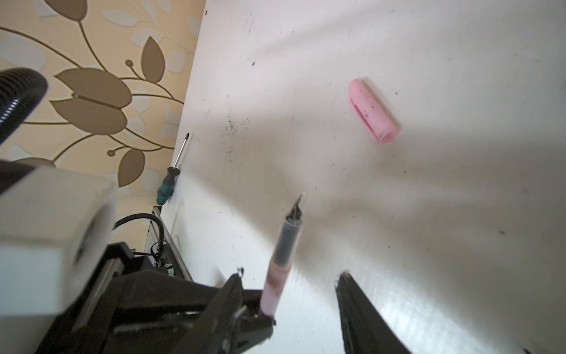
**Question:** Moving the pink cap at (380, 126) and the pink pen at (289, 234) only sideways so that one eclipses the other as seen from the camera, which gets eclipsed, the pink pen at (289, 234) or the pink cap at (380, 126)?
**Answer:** The pink cap.

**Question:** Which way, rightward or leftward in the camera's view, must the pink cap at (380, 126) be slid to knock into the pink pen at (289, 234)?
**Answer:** Leftward.

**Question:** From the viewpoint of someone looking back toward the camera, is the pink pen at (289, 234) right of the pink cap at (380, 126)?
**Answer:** Yes.

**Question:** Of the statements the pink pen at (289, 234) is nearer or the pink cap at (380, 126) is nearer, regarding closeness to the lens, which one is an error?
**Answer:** The pink cap is nearer.

